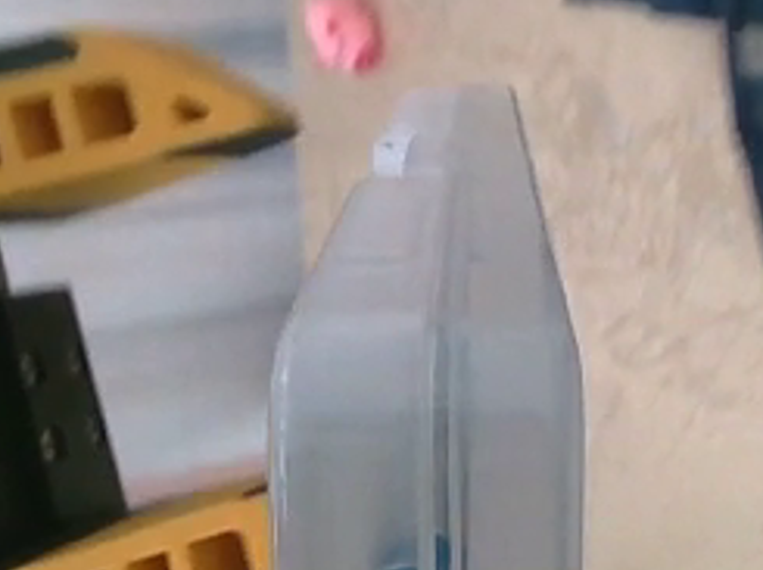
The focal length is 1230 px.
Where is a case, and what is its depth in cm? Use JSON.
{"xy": [428, 534], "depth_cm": 6.9}
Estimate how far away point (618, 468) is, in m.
0.479
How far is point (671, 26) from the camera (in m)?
0.414
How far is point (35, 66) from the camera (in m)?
0.207
